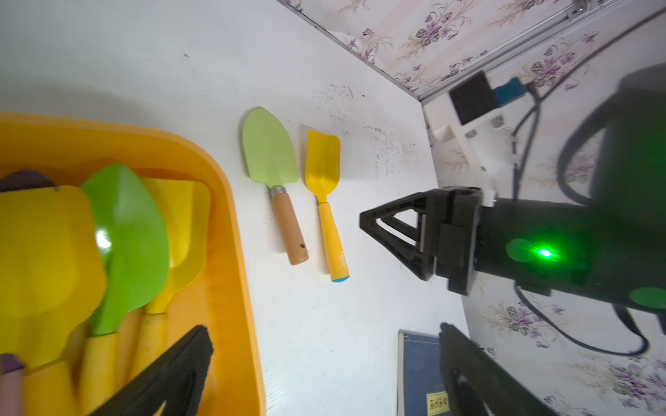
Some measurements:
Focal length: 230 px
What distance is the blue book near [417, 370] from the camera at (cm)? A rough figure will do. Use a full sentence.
The distance from the camera to the blue book near [417, 370] is 42 centimetres.
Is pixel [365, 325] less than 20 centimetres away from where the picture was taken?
No.
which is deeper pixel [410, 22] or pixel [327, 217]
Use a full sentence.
Depth comparison of pixel [410, 22] and pixel [327, 217]: the farther is pixel [410, 22].
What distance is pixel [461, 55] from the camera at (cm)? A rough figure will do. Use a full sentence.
From the lens, pixel [461, 55] is about 64 centimetres away.
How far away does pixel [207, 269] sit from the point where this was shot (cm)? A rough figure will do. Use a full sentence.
The distance between the camera and pixel [207, 269] comes out to 22 centimetres.
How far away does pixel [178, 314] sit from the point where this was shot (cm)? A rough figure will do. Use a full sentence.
From where the picture was taken, pixel [178, 314] is about 20 centimetres away.
